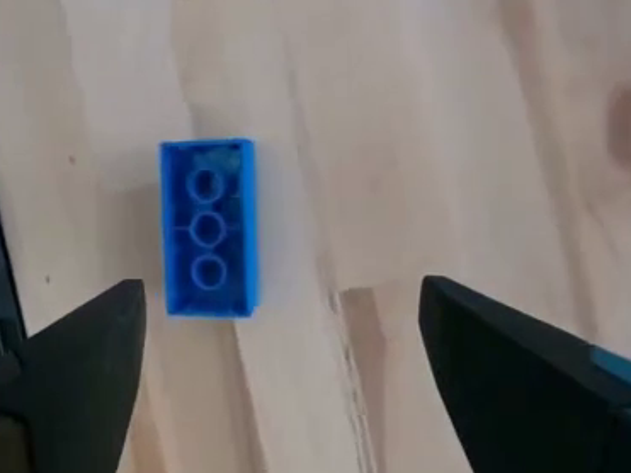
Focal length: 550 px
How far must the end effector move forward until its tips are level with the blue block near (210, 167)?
around 9.8 cm
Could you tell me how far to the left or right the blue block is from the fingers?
2.0 cm to the left
